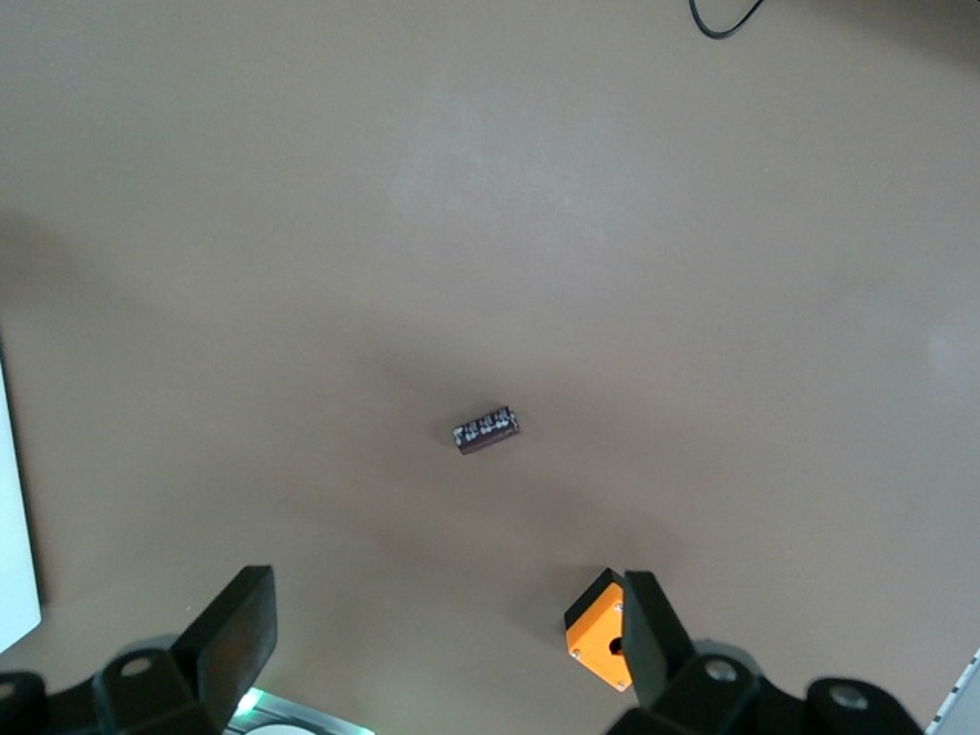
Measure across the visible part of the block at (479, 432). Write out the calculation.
True span ~ 6.5 cm
Opposite edges: (455, 443), (515, 417)
Apparent span = sqrt((515 - 455)**2 + (443 - 417)**2) = 65 px
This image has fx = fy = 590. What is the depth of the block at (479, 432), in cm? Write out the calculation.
Depth = focal length * true span / apparent span = 590 * 6.5 / 65 = 59.0 cm
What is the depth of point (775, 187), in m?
0.559
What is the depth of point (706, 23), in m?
0.535
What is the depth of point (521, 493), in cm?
62.3
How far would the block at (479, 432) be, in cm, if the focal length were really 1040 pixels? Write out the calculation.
Depth = focal length * true span / apparent span = 1040 * 6.5 / 65 = 104.0 cm
